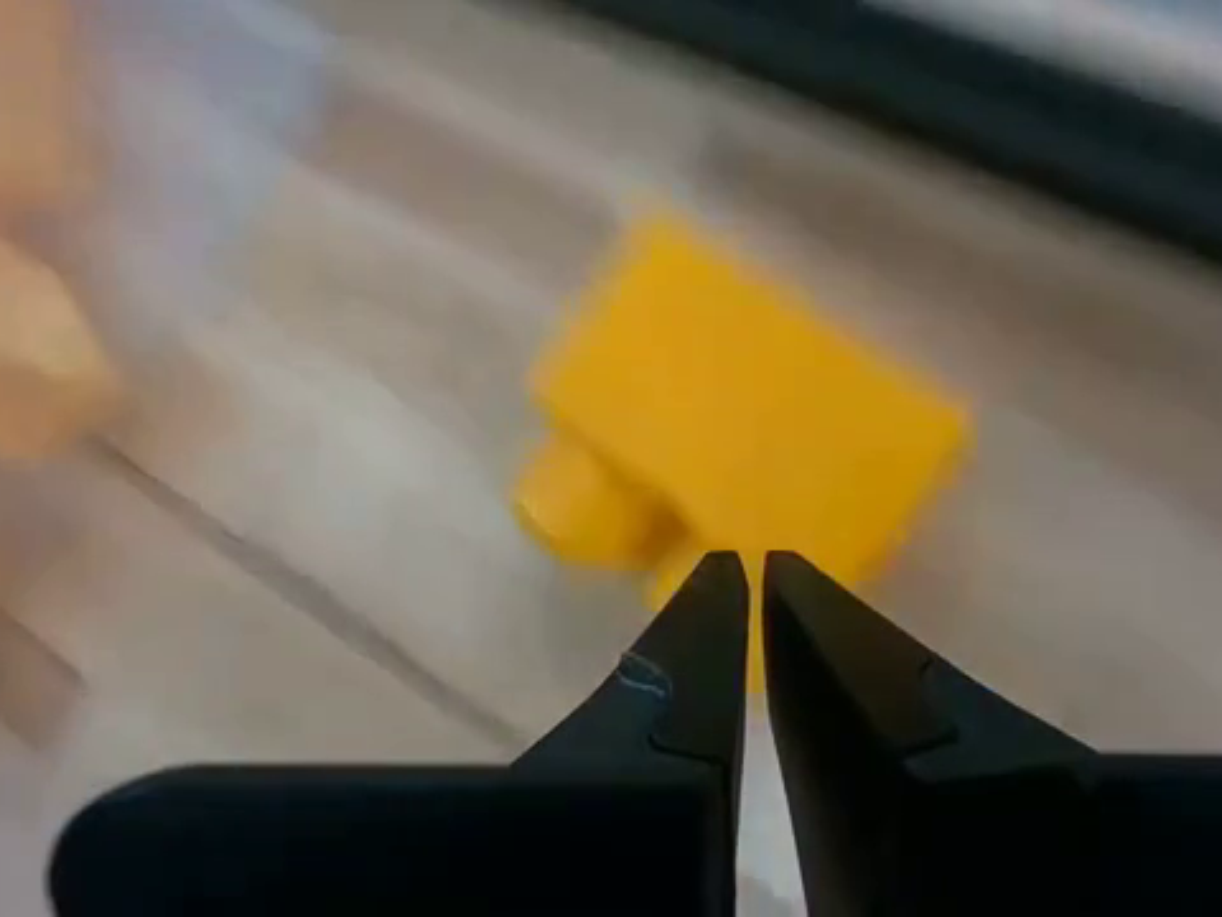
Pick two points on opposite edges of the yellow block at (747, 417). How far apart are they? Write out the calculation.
Physical size: about 4.7 cm
Endpoints: (648, 571), (816, 312)
Size in the image = sqrt((816 - 648)^2 + (571 - 312)^2) = 309 px
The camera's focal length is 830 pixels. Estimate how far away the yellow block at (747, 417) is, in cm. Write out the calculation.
Distance = focal length * physical size / size in the image = 830 * 4.7 / 309 = 12.6 cm
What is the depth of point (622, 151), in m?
0.156
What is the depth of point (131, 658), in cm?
18.3
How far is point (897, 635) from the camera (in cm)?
8.0
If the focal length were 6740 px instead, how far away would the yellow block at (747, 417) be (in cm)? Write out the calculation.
Distance = focal length * physical size / size in the image = 6740 * 4.7 / 309 = 102.5 cm
